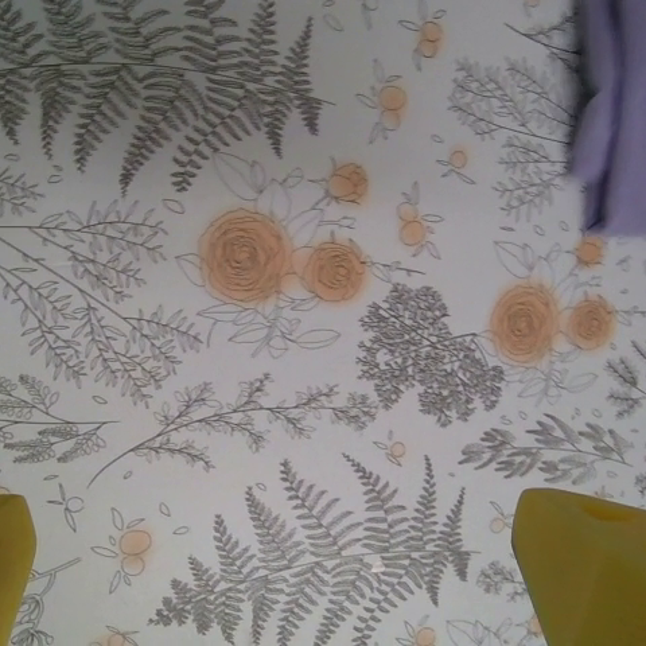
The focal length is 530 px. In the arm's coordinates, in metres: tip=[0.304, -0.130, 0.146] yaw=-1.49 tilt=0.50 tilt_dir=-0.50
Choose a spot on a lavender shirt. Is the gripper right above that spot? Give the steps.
Lavender shirt: pixel (635, 108)
Going straight down, the gripper lands at: (181, 394)
Offset right in the image ≈ 0.219 m
Offset up in the image ≈ 0.130 m
Image right, in the arm's axes = (cos(yaw), sin(yaw)) = (cos(-1.49), sin(-1.49)) = (0.081, -0.997)
Image up, in the arm's axes = (-sin(yaw), cos(yaw)) = (0.997, 0.081)
Move = offset right × image right + offset up × image up = 0.219 × (0.081, -0.997) + 0.130 × (0.997, 0.081) = (0.147, -0.208) m
New position = tip + move = (0.304, -0.130) + (0.147, -0.208) = (0.451, -0.338) m
Length of the move = √(0.147² + (-0.208)²) = 0.255 m
Lined up (within 0.02 m)? 0.255 ≥ 0.02, so no
